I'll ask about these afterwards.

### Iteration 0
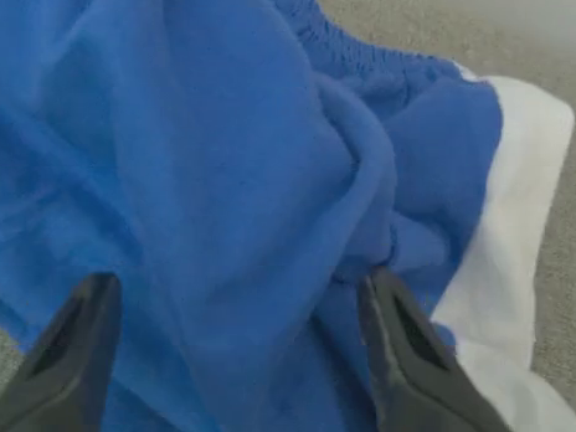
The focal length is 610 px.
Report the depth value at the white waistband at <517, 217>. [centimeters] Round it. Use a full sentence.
From the lens, the white waistband at <517, 217> is about 16 cm away.
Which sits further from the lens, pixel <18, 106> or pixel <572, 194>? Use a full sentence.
Between pixel <572, 194> and pixel <18, 106>, the one lying at greater depth is pixel <572, 194>.
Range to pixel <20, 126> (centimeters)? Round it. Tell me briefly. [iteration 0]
Looking through the camera, pixel <20, 126> is about 12 cm away.

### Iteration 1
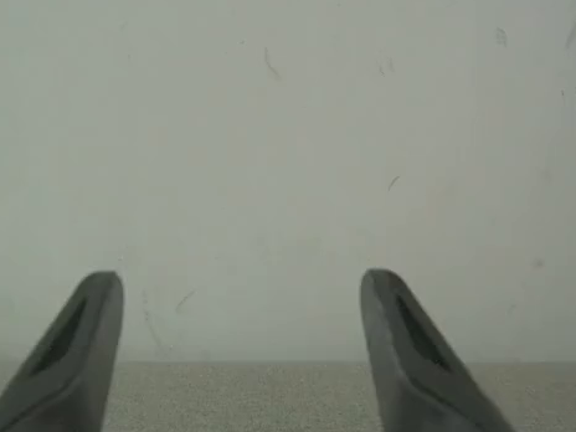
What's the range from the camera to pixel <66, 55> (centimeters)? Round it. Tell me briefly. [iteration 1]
In camera coordinates, pixel <66, 55> has a depth of 52 cm.
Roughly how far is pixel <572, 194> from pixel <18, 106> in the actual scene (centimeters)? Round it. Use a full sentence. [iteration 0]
A string stretched from pixel <572, 194> to pixel <18, 106> would measure 20 cm.
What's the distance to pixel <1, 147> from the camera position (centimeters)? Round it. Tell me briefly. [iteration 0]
Pixel <1, 147> is at a depth of 12 cm.
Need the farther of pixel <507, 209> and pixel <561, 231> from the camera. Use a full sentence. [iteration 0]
In terms of distance to the camera, between pixel <507, 209> and pixel <561, 231> the larger belongs to pixel <561, 231>.
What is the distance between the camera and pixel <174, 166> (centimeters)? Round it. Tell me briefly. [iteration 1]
Pixel <174, 166> appears at a camera distance of 56 cm.
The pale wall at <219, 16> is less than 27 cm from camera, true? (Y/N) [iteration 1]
N.
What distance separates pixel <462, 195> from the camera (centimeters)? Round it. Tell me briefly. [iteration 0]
The range from the camera to pixel <462, 195> is 16 cm.
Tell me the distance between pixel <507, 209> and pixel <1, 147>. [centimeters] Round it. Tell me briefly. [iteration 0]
The Euclidean distance from pixel <507, 209> to pixel <1, 147> measures 12 cm.
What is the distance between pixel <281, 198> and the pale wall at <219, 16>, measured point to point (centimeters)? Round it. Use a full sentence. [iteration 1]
The real-world distance between pixel <281, 198> and the pale wall at <219, 16> is approximately 17 cm.
